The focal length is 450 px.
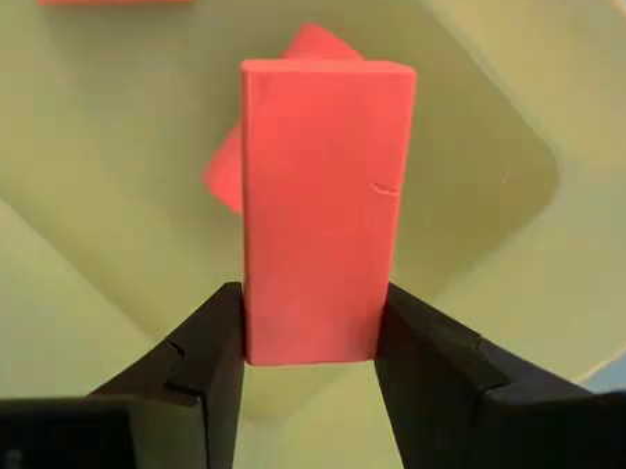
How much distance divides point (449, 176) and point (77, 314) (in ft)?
0.509

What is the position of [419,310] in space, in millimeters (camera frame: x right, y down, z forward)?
(21, 15, 90)

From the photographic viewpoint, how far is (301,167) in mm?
81

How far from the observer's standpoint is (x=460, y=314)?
0.183 metres

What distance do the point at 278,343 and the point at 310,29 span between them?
0.095 m

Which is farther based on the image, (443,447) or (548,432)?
(443,447)

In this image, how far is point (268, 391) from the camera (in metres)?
0.199

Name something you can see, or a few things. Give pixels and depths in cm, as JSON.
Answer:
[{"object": "orange-red bar block", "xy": [326, 207], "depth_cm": 8.5}]

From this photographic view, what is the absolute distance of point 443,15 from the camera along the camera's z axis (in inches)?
6.32

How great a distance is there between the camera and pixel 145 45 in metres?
0.164

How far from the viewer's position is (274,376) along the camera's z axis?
7.75 inches

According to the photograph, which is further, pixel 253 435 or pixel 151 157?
pixel 253 435

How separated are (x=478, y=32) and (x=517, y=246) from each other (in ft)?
0.261

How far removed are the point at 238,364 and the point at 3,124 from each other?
0.155 meters

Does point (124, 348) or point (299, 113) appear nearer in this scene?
point (299, 113)

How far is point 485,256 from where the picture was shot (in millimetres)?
181

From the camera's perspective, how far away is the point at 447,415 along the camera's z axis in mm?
70

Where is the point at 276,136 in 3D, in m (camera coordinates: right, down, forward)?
(-0.006, -0.017, 0.079)
